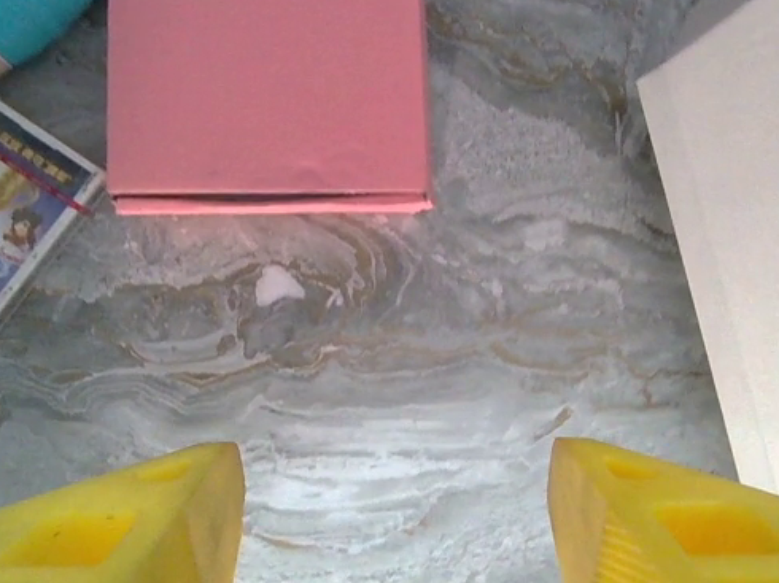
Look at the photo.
| up/down move to align with the pink box at (269, 26) (tool frame) | 4cm up. |
| the pink box at (269, 26) lateral position vs fingertips | 5cm to the left. |
| approach-axis distance from the fingertips to the pink box at (269, 26) | 21cm. |
